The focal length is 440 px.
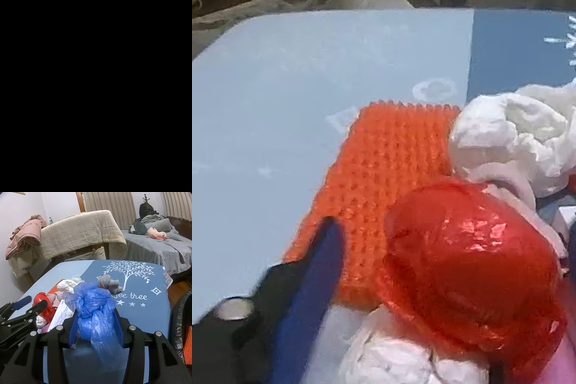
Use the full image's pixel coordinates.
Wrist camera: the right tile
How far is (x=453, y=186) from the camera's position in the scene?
0.434 ft

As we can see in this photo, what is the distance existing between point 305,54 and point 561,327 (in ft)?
1.040

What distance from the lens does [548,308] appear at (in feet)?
0.407

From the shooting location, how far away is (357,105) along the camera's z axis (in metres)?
0.300

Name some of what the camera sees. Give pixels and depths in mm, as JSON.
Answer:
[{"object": "red bag", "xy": [470, 265], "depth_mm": 116}]

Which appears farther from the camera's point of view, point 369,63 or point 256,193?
point 369,63

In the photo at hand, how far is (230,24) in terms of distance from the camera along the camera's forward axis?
1.754 meters

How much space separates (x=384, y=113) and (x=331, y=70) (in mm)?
106

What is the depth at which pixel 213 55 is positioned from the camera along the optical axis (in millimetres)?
396

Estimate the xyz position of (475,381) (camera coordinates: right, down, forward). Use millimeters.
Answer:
(27, 63, 132)

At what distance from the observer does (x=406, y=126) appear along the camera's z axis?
0.248 meters

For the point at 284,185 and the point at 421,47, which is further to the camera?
the point at 421,47

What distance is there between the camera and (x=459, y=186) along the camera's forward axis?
0.132m

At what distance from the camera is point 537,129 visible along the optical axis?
0.620 ft

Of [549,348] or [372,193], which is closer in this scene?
[549,348]

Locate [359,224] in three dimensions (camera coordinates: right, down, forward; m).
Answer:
(-0.011, 0.015, 0.203)

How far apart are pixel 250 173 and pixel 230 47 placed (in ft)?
0.682

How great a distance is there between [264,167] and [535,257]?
0.193 meters
